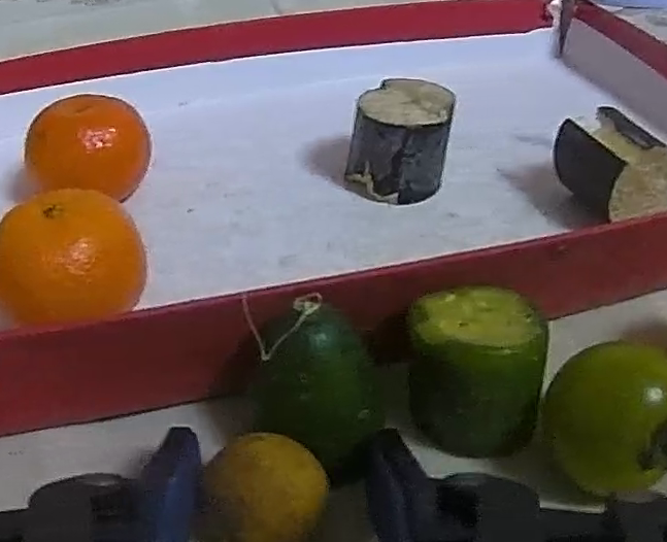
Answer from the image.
1. Not the pixel distance, the real one: how far is the red tray at (x=63, y=370) from the small yellow-brown fruit at (x=266, y=499)? (in m)
0.059 m
2. Need depth of the red tray at (x=63, y=370) from the camera. (in m)
0.167 m
3. How far is the small yellow-brown fruit at (x=266, y=499) from me, looking through this camera? (in m)
0.141 m
4. What distance is pixel (x=153, y=97) from the camera at? (in m)
0.325 m
5. between pixel (x=504, y=361) and pixel (x=173, y=199) which is further from camera
Pixel (x=173, y=199)
6. what depth is pixel (x=567, y=388) at
(in m)
0.161 m
